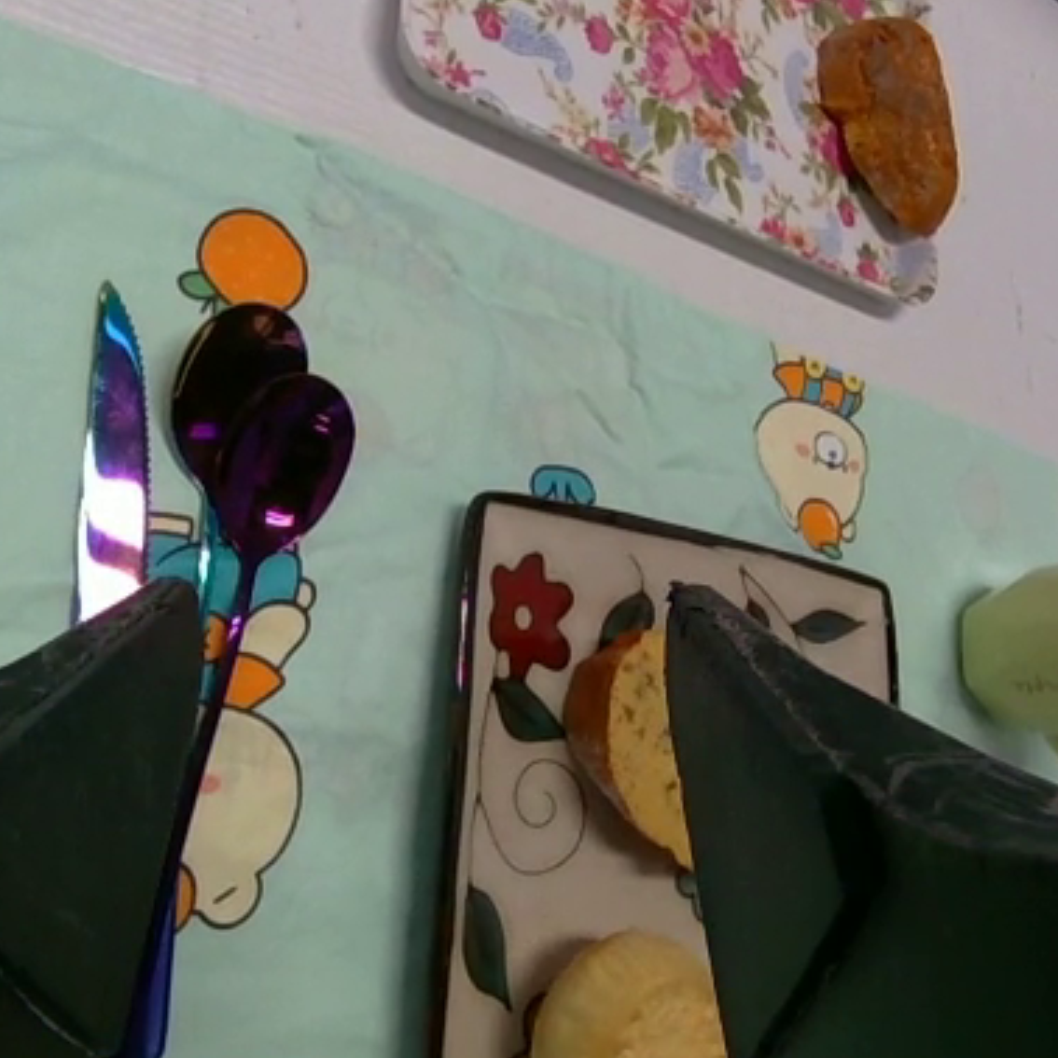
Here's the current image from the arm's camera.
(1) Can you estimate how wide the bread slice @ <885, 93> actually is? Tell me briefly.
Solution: Width-wise, the bread slice @ <885, 93> comes in at 4.8 centimeters.
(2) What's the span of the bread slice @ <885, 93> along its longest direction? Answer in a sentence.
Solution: Judging from the image, the bread slice @ <885, 93> is about 10.2 centimeters long.
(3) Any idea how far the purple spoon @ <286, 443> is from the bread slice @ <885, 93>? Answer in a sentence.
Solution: A straight line from the purple spoon @ <286, 443> to the bread slice @ <885, 93> would be 35.1 centimeters long.
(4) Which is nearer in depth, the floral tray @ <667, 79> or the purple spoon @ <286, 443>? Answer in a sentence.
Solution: Of the floral tray @ <667, 79> and the purple spoon @ <286, 443>, the shallower in depth is the purple spoon.
